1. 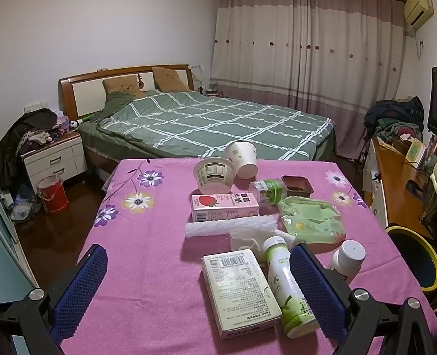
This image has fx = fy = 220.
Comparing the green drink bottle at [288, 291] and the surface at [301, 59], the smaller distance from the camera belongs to the green drink bottle at [288, 291].
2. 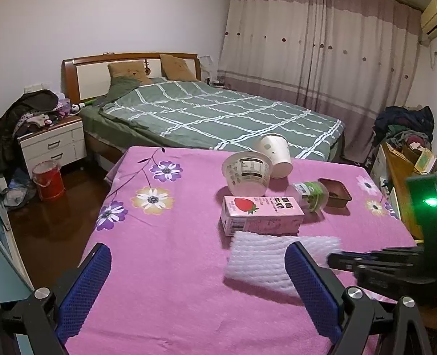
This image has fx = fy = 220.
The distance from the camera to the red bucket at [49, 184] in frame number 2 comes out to one hundred thirty centimetres.
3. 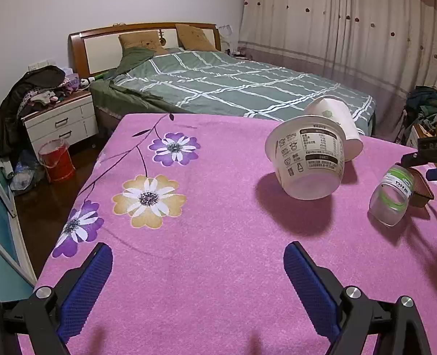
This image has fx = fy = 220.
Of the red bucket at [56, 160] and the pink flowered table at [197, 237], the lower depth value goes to the pink flowered table.
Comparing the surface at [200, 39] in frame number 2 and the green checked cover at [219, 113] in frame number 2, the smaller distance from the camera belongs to the green checked cover at [219, 113] in frame number 2.
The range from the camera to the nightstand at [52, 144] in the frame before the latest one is one hundred forty-two centimetres.
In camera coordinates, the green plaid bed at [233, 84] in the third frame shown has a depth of one hundred thirty-six centimetres.
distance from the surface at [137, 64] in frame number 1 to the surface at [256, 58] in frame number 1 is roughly one hundred seventy-six centimetres
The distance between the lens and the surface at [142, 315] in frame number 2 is twenty centimetres.
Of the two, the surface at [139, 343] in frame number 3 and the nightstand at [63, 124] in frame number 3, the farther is the nightstand at [63, 124] in frame number 3.
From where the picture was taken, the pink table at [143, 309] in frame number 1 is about twenty-four centimetres away.
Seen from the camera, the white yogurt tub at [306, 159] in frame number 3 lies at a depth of nineteen centimetres.
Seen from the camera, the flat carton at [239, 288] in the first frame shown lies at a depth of twenty-six centimetres.
